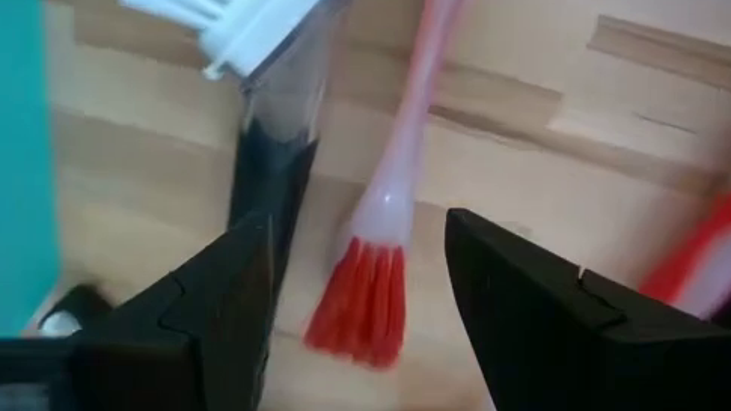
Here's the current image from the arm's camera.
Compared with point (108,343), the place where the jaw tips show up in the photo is higher.
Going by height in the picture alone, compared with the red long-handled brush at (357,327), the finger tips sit higher.
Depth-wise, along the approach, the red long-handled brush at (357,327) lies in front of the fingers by 0.050 m.
